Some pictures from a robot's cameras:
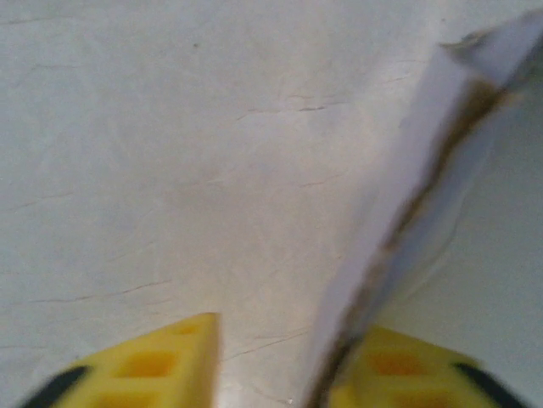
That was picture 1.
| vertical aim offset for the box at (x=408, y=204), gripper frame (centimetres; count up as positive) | +2.0 |
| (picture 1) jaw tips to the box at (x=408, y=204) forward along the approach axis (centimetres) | 4.0 |
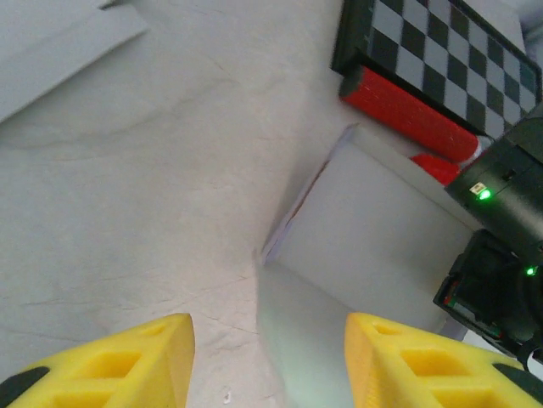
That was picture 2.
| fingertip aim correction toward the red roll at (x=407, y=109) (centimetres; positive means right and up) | [+15.6, +0.7] |
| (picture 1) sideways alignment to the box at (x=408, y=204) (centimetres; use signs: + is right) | +5.1 |
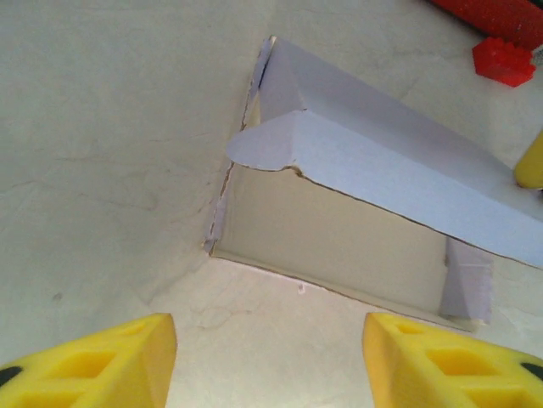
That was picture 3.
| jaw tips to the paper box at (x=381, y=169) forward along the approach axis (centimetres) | 4.1 |
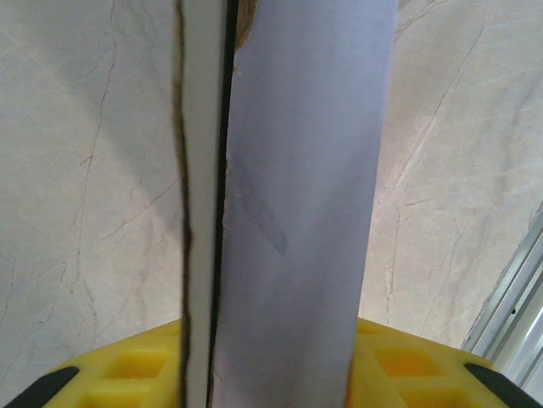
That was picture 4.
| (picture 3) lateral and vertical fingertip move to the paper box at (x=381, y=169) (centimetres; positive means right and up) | [+3.9, +3.3] |
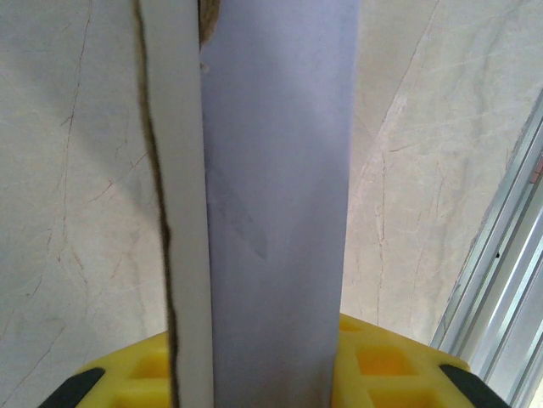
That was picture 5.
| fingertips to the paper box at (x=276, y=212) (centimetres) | 4.6 |
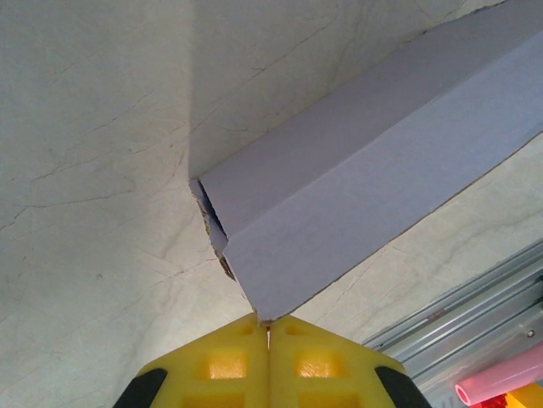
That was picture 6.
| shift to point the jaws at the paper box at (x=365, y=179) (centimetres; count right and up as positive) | [+2.6, +3.9] |
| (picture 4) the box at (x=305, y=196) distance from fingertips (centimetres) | 4.7 |
